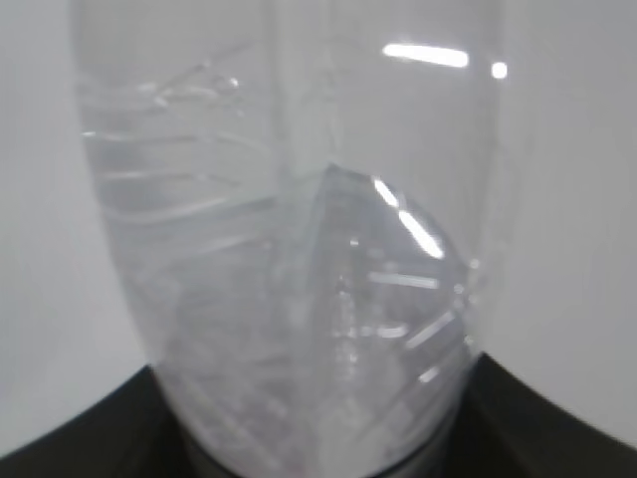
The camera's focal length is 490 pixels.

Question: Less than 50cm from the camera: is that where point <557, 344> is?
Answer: Yep

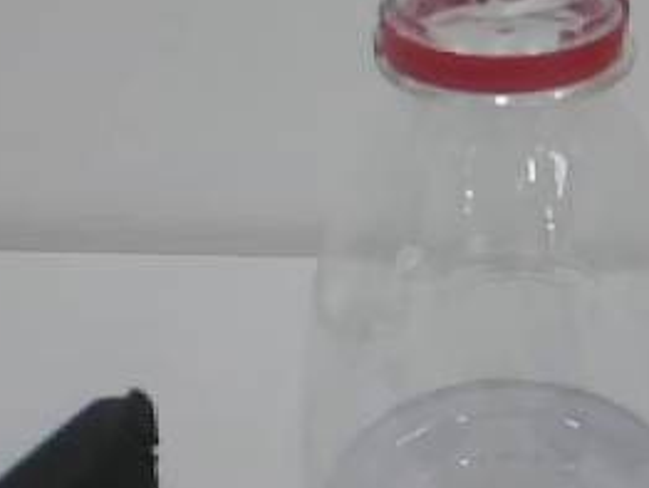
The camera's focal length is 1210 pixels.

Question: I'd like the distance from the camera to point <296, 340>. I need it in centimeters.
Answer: About 44.1cm

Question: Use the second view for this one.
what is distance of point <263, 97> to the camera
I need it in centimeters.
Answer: About 46.1cm

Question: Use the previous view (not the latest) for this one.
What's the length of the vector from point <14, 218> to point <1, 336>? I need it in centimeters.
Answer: About 6.5cm

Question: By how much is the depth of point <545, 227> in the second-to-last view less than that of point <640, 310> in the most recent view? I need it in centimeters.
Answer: 11.6cm

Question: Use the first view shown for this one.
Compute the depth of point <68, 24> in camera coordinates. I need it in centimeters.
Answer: About 33.6cm

